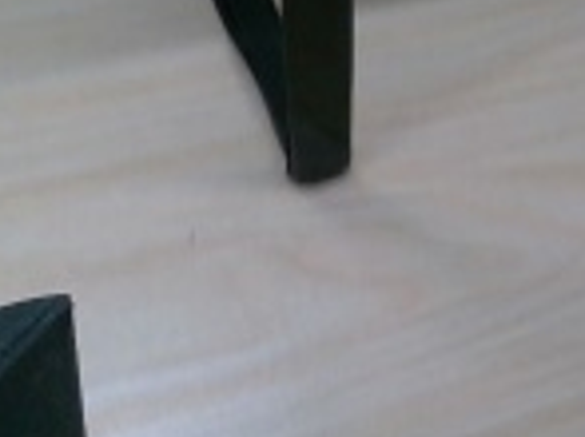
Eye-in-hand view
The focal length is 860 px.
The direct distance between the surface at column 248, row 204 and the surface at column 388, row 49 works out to 6 centimeters.
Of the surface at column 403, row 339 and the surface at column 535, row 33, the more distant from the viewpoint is the surface at column 535, row 33.
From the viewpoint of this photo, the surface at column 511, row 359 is 15 centimeters away.
